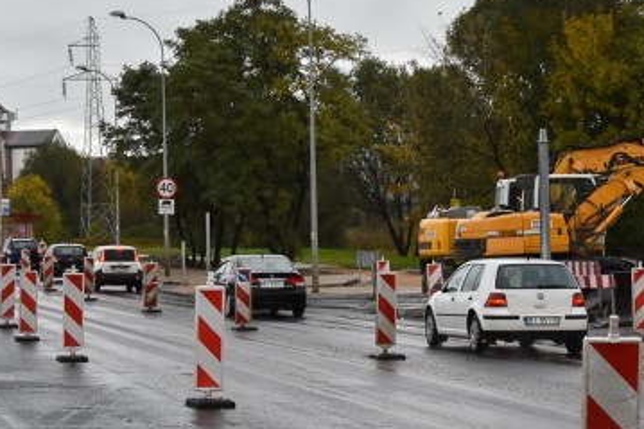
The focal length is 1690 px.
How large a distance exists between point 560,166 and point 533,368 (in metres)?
16.4

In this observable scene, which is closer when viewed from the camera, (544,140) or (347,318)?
(544,140)

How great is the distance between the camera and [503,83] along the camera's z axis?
66.7 metres

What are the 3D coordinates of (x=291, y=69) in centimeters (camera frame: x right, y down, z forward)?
(-125, -600, 6992)

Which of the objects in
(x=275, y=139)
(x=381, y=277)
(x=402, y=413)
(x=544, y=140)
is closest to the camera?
(x=402, y=413)

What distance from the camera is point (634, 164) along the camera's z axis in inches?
1392

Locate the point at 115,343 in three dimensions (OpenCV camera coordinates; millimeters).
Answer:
(-3292, 2064, 26996)

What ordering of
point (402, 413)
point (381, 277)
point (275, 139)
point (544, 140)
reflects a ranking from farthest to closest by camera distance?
point (275, 139), point (544, 140), point (381, 277), point (402, 413)

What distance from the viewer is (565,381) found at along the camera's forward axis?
65.3 ft

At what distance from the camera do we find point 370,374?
20896mm

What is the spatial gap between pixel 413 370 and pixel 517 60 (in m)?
47.8

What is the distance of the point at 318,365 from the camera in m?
22.5

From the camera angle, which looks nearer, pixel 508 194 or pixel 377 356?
pixel 377 356

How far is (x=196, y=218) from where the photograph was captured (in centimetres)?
7553

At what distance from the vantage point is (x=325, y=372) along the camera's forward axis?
21.2 m

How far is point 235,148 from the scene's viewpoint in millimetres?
67779

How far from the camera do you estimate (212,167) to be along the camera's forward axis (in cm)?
6873

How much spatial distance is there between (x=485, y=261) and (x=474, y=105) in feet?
139

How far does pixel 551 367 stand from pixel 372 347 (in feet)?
15.6

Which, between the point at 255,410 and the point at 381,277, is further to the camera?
the point at 381,277

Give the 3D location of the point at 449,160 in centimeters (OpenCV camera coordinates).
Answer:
(520, -220, 6876)

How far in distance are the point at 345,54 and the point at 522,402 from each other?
173ft

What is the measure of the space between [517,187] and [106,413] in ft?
76.3
